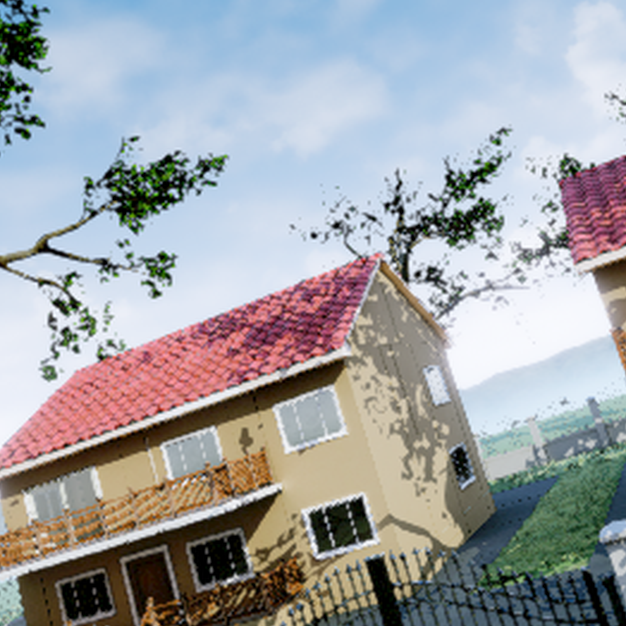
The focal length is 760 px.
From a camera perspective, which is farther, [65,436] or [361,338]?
[65,436]

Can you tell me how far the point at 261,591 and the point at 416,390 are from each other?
28.5 feet

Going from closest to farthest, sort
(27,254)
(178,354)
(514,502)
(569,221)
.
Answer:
(569,221), (178,354), (514,502), (27,254)

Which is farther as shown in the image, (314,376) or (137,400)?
(137,400)

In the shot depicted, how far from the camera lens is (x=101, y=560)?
24901mm

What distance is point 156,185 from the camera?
1394 inches

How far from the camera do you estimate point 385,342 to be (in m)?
24.8

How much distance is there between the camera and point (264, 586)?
20.2 meters

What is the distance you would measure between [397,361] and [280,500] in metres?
5.99

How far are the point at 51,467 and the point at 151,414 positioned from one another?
15.4 feet

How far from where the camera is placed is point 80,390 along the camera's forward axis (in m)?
29.0

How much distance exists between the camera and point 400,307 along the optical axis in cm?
2726

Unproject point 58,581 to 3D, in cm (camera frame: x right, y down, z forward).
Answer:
(-772, 831, 2557)

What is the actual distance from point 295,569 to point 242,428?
4.17m

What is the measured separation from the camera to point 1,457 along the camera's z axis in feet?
87.3

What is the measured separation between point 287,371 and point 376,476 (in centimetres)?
374

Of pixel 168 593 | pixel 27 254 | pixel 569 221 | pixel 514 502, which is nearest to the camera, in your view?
pixel 569 221

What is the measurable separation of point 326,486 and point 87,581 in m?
8.79

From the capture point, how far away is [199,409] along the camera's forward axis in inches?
924

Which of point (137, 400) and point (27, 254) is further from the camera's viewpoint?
point (27, 254)

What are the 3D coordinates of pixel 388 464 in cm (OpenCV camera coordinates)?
(224, 425, 2175)

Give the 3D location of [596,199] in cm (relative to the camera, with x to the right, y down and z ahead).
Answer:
(804, -320, 2058)

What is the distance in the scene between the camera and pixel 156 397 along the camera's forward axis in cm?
2434
